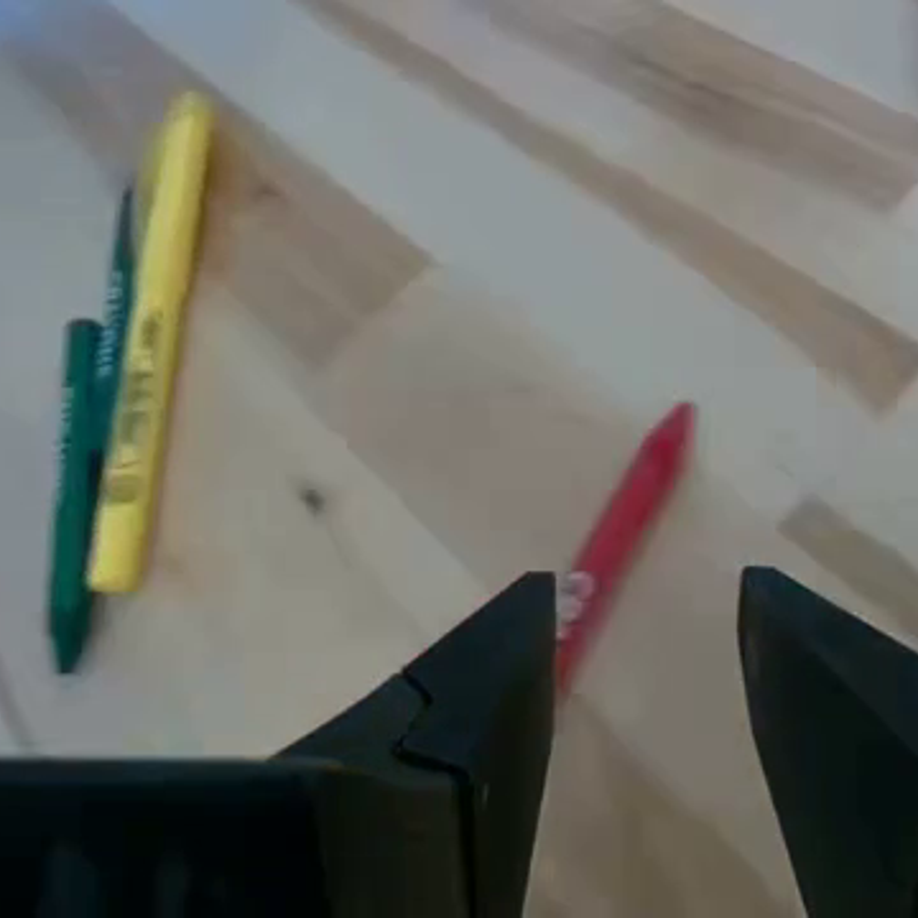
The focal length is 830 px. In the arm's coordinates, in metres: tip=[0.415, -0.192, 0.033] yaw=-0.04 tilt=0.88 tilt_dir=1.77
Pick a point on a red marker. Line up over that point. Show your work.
Red marker: at (613, 531)
Where the gripper would land: (695, 674)
Offset right in the picture ~ -0.012 m
Offset up in the picture ~ 0.026 m
Picture right, in the arm's axes = (cos(yaw), sin(yaw)) = (cos(-0.04), sin(-0.04)) = (0.999, -0.040)
Picture up, in the arm's axes = (-sin(yaw), cos(yaw)) = (0.040, 0.999)
Move = offset right * picture right + offset up * picture up = -0.012 * (0.999, -0.040) + 0.026 * (0.040, 0.999) = (-0.011, 0.026) m
Target = tip + move = (0.415, -0.192) + (-0.011, 0.026) = (0.404, -0.166) m
Length of the move = sqrt((-0.011)**2 + 0.026**2) = 0.028 m
Lined up before moving (within 0.02 m)? 0.028 >= 0.02, so no
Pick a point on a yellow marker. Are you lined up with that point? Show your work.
Yellow marker: at (151, 371)
Where the gripper would land: (695, 674)
Offset right in the picture ~ -0.117 m
Offset up in the picture ~ 0.074 m
Picture right, in the arm's axes = (cos(yaw), sin(yaw)) = (cos(-0.04), sin(-0.04)) = (0.999, -0.040)
Picture up, in the arm's axes = (-sin(yaw), cos(yaw)) = (0.040, 0.999)
Move = offset right * picture right + offset up * picture up = -0.117 * (0.999, -0.040) + 0.074 * (0.040, 0.999) = (-0.114, 0.079) m
Target = tip + move = (0.415, -0.192) + (-0.114, 0.079) = (0.301, -0.113) m
Length of the move = sqrt((-0.114)**2 + 0.079**2) = 0.139 m
Lined up (within 0.02 m)? 0.139 >= 0.02, so no
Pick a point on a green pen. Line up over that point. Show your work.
Green pen: at (77, 485)
Where the gripper would land: (695, 674)
Offset right in the picture ~ -0.132 m
Offset up in the picture ~ 0.049 m
Picture right, in the arm's axes = (cos(yaw), sin(yaw)) = (cos(-0.04), sin(-0.04)) = (0.999, -0.040)
Picture up, in the arm's axes = (-sin(yaw), cos(yaw)) = (0.040, 0.999)
Move = offset right * picture right + offset up * picture up = -0.132 * (0.999, -0.040) + 0.049 * (0.040, 0.999) = (-0.130, 0.054) m
Target = tip + move = (0.415, -0.192) + (-0.130, 0.054) = (0.285, -0.138) m
Length of the move = sqrt((-0.130)**2 + 0.054**2) = 0.141 m
Lined up before moving (within 0.02 m)? 0.141 >= 0.02, so no
